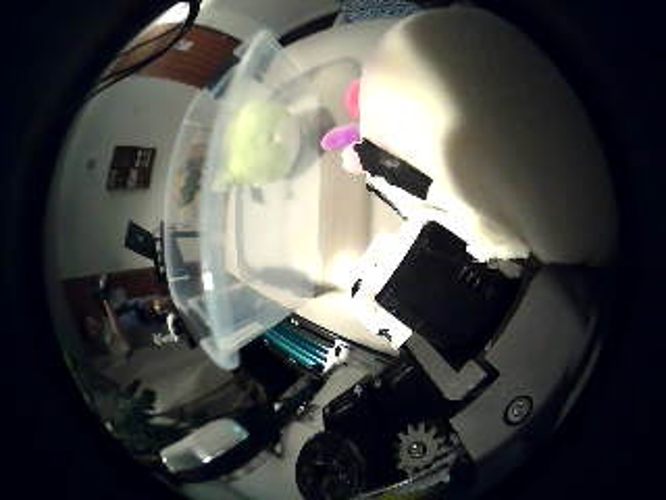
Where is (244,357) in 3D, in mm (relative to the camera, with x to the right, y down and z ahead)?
(-784, 1020, 1133)

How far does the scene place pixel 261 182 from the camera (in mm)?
134

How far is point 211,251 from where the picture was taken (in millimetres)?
95

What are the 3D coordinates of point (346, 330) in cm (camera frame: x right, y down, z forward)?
(2.8, 14.3, 24.7)

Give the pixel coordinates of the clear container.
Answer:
(209, 301)

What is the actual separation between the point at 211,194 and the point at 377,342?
28.2 centimetres

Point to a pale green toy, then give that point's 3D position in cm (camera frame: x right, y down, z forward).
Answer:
(254, 140), at (-6.9, -9.7, 11.8)

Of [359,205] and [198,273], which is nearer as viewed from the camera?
[359,205]

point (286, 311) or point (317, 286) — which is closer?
point (286, 311)

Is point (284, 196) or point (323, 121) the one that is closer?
point (284, 196)

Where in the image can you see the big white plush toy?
[490, 134]

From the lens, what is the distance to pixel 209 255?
0.309 ft

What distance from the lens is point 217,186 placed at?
0.094 metres

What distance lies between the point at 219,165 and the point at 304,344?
1.327 ft

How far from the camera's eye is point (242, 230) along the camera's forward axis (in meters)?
0.120

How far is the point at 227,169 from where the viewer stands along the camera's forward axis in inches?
3.91

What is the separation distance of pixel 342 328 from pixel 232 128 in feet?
0.985

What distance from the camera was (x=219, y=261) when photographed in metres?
0.102

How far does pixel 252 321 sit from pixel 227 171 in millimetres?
136

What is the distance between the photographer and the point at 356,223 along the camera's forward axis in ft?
0.751
